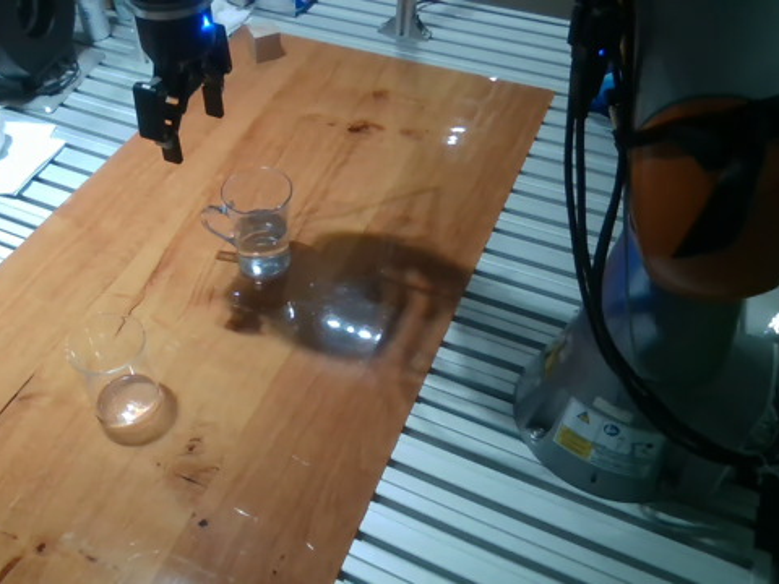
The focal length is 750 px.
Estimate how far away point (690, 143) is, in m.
0.473
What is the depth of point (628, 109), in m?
0.505
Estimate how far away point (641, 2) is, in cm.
47.0
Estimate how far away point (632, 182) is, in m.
0.514
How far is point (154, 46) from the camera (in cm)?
71.9
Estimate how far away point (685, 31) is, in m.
0.454
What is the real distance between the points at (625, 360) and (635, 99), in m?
0.260
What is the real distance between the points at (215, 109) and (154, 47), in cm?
14.4
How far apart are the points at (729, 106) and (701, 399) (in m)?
0.304
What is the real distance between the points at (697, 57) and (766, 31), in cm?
3.7
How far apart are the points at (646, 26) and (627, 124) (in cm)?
6.5
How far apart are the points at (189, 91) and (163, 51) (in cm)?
5.6
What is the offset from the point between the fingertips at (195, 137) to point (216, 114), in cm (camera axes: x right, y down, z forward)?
2.2, -3.1, 2.1
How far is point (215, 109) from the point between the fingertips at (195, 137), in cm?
4.4
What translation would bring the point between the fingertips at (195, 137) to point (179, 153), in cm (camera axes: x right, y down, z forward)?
-1.2, 2.6, -4.1
